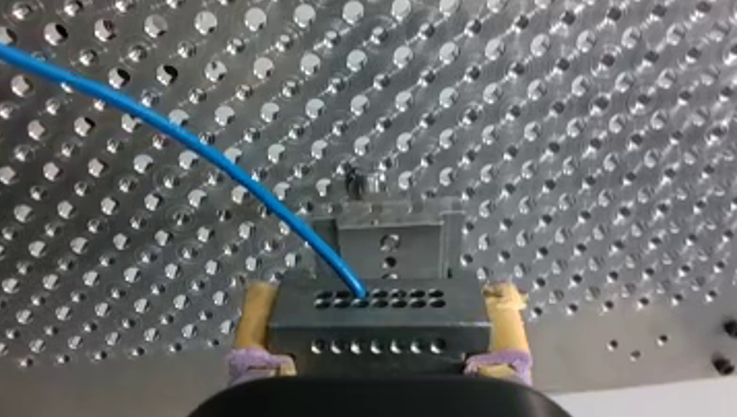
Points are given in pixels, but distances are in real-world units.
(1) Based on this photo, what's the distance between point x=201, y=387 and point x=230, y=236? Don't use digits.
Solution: ninety-seven millimetres
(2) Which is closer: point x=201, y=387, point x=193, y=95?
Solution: point x=193, y=95
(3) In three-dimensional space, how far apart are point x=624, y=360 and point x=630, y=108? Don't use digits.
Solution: one hundred seventy-six millimetres
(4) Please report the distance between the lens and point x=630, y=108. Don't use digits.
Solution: three hundred eleven millimetres
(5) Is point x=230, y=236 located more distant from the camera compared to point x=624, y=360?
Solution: no
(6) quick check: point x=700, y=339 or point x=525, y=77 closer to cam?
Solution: point x=525, y=77
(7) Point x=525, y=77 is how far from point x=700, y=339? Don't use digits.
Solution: two hundred twenty-one millimetres
